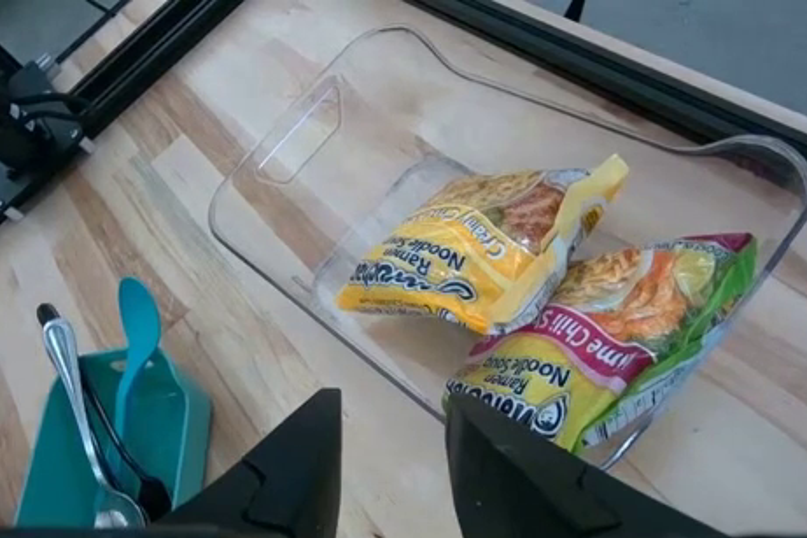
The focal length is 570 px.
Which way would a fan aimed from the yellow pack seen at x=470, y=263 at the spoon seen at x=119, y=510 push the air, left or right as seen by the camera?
left
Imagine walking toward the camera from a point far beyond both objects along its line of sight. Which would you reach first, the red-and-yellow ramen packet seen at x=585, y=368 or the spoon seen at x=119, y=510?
the spoon
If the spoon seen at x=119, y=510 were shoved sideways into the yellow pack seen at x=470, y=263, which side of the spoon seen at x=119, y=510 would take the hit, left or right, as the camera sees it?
right
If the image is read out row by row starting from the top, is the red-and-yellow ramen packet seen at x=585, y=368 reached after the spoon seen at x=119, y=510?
no
